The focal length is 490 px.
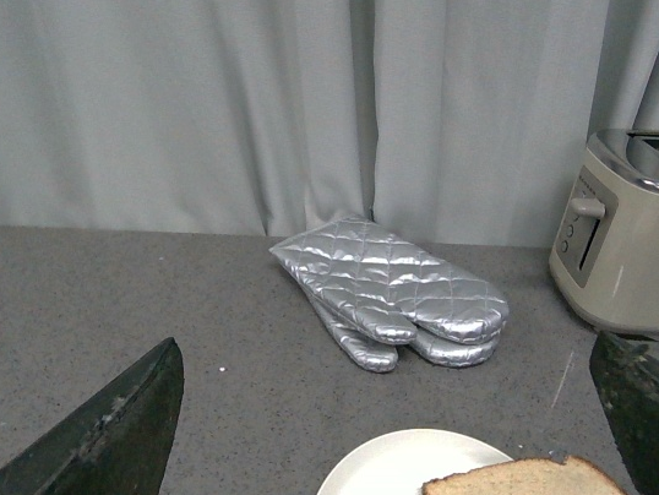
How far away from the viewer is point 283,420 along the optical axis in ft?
1.43

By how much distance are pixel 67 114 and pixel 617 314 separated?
27.60 inches

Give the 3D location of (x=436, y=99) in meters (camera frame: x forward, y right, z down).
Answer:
(0.590, 0.129, -0.177)

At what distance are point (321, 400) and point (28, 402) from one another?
0.27m

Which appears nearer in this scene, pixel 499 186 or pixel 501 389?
pixel 501 389

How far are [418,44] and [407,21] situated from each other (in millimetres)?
28

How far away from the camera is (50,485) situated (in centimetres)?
6.1

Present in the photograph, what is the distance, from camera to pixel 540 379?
0.49 meters

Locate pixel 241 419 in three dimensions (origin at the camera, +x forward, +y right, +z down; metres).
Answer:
(0.434, -0.078, 0.154)

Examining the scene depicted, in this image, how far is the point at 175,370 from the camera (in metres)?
0.09

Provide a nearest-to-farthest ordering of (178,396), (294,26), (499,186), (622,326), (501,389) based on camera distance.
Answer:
(178,396) < (501,389) < (622,326) < (294,26) < (499,186)

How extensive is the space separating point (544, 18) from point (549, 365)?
0.38 m

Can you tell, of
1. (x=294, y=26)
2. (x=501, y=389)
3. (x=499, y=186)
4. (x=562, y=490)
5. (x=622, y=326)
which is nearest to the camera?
(x=562, y=490)

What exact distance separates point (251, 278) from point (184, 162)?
18.5 cm

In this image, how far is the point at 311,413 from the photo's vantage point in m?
0.44

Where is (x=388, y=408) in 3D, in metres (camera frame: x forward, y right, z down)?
(0.452, 0.056, 0.150)

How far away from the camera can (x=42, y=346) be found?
1.669 ft

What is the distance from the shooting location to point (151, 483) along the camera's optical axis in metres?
0.08

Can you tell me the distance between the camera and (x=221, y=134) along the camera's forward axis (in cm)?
63.9

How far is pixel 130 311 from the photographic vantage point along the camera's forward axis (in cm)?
56.3

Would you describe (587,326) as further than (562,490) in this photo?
Yes

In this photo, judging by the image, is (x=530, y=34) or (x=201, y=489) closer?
(x=201, y=489)

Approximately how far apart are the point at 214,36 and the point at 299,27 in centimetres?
10.4
